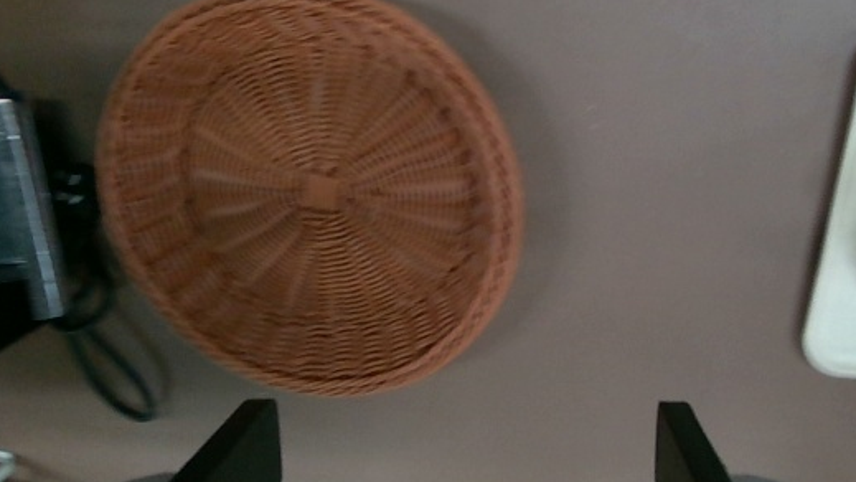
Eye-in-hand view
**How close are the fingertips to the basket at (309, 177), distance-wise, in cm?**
35 cm.

